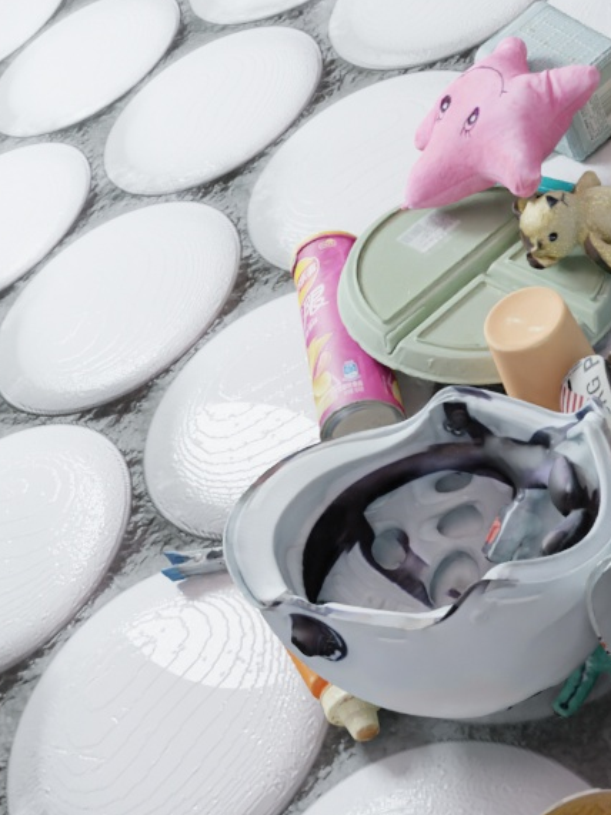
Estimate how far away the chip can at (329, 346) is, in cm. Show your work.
Opposite edges: (317, 234), (365, 430)
Real size across the line of sight ≈ 16.3 cm
Apparent size = √((365 - 317)² + (430 - 234)²) = 202 px
Focal length ≈ 1310 px
Distance from the camera = focal length × real size / apparent size = 1310 × 16.3 / 202 = 105.7 cm
